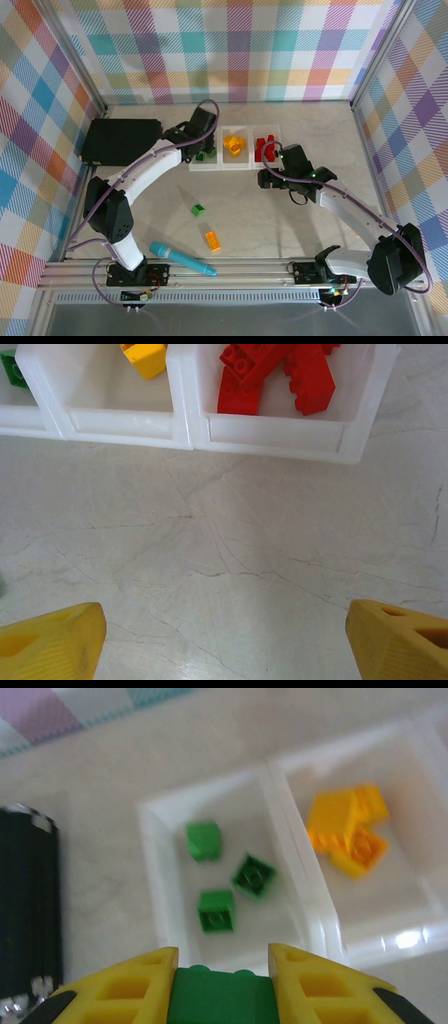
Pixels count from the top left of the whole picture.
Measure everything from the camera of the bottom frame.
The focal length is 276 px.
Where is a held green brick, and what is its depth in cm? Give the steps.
Position in the image: (222, 999)
Endpoints: (171, 994), (274, 994)
Size in pixels = 274 − 171 = 103 px
Real size ≈ 2.8 cm
Depth = focal length × real size / size in pixels = 276 × 2.8 / 103 = 7.5 cm
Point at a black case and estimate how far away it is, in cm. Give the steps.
Position in the image: (24, 897)
Endpoints: (31, 808), (31, 1006)
Size in pixels = 1006 − 808 = 198 px
Real size ≈ 19.8 cm
Depth = focal length × real size / size in pixels = 276 × 19.8 / 198 = 27.6 cm
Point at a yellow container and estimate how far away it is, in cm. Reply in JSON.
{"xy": [392, 897], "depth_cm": 25.7}
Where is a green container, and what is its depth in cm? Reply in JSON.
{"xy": [187, 891], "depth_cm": 29.6}
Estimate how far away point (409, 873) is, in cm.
25.9
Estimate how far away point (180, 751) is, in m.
0.354
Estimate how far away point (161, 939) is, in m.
0.210
